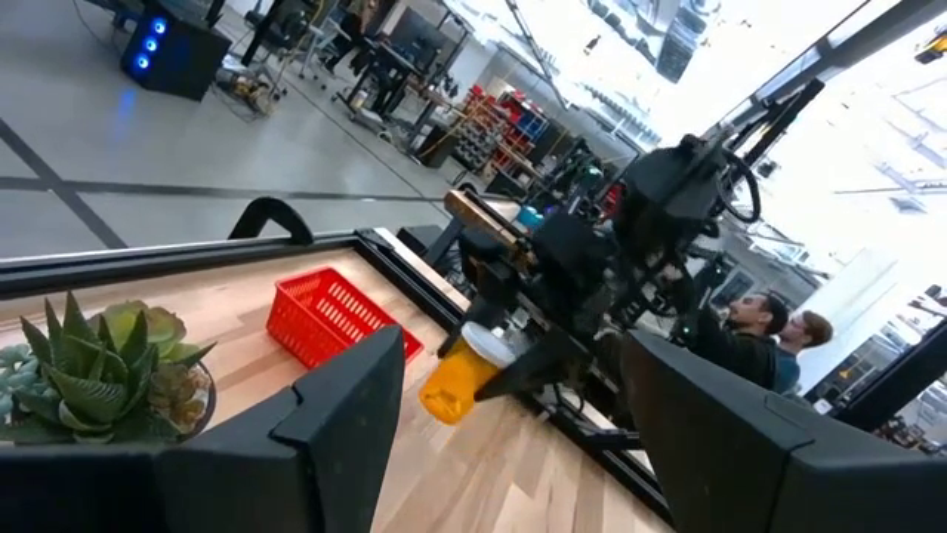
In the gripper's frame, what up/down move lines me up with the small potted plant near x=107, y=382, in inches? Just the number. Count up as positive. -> -3.1
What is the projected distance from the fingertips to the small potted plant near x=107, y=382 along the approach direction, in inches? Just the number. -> 4.2
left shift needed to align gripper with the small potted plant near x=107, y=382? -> yes
